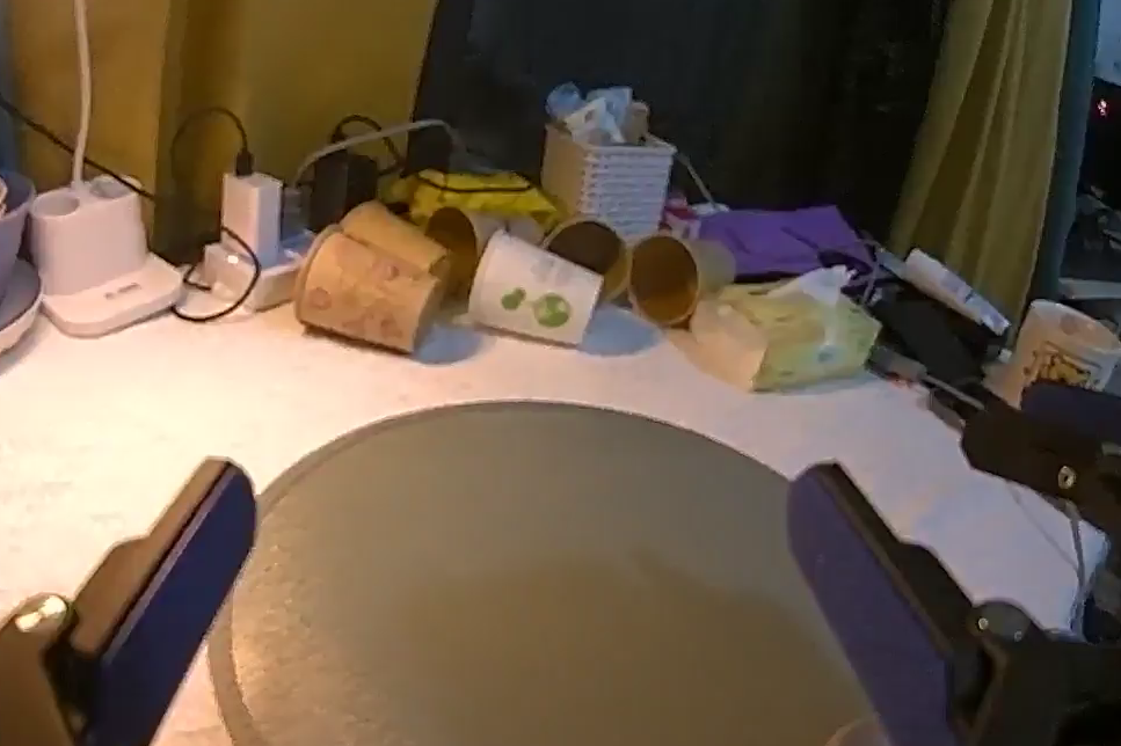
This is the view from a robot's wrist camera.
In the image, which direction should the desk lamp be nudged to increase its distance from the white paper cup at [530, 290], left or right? left
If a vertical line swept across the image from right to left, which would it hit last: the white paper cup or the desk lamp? the desk lamp
